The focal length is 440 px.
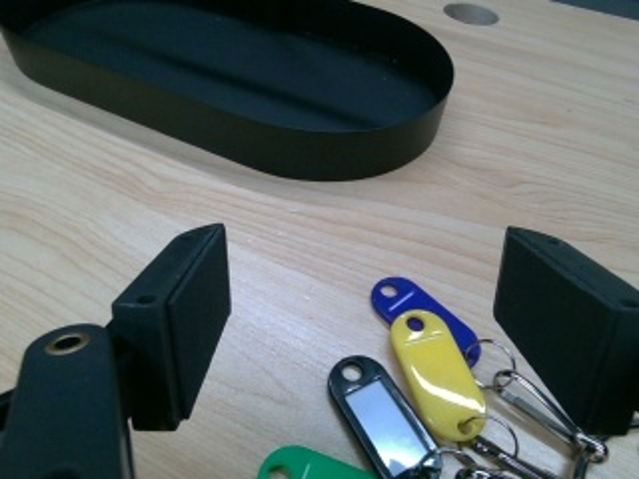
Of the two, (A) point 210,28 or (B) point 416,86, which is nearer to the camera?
(B) point 416,86

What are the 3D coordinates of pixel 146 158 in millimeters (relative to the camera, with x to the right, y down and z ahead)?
(-88, -41, 222)

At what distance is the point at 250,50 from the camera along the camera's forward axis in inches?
11.94

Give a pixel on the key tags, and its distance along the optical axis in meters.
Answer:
[424, 368], 0.146 meters

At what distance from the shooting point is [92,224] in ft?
0.624

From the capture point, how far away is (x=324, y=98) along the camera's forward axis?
0.881 feet

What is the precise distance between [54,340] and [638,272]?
22.2 cm

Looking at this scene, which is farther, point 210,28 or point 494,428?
point 210,28

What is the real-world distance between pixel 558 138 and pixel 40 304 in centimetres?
28.0

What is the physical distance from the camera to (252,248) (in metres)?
0.186

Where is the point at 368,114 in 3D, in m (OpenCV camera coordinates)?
(0.029, -0.075, 0.259)

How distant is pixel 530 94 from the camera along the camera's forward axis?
293 millimetres

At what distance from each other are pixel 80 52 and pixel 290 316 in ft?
0.806

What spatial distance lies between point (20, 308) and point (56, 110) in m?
0.135

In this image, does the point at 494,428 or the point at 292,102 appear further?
the point at 292,102

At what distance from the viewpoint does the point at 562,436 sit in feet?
0.454

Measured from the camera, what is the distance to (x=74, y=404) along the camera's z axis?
5.3cm

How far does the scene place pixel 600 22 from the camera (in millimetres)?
392
